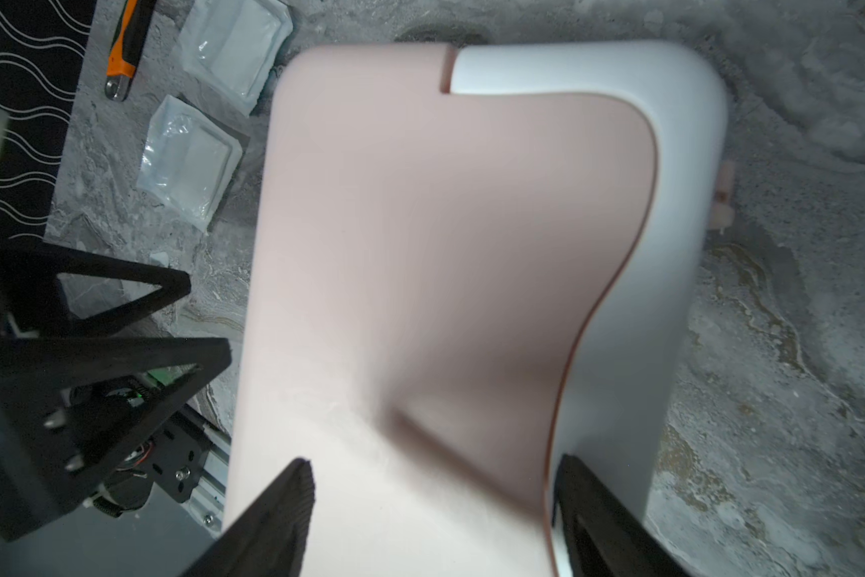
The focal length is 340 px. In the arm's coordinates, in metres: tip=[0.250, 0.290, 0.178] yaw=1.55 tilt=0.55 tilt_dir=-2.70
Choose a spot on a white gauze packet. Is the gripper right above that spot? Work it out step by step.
White gauze packet: pixel (191, 154)
Spot straight below the gripper: (452, 458)
Gap right in the picture ≈ -0.300 m
Gap up in the picture ≈ 0.178 m
Picture right, in the arm's axes = (cos(yaw), sin(yaw)) = (cos(1.55), sin(1.55)) = (0.021, 1.000)
Picture up, in the arm's axes = (-sin(yaw), cos(yaw)) = (-1.000, 0.021)
Move = gap right · picture right + gap up · picture up = -0.300 · (0.021, 1.000) + 0.178 · (-1.000, 0.021) = (-0.184, -0.296) m
Target = tip + move = (0.250, 0.290) + (-0.184, -0.296) = (0.066, -0.006) m
Length of the move = √((-0.184)² + (-0.296)²) = 0.349 m
Lined up (within 0.02 m)? 0.349 ≥ 0.02, so no
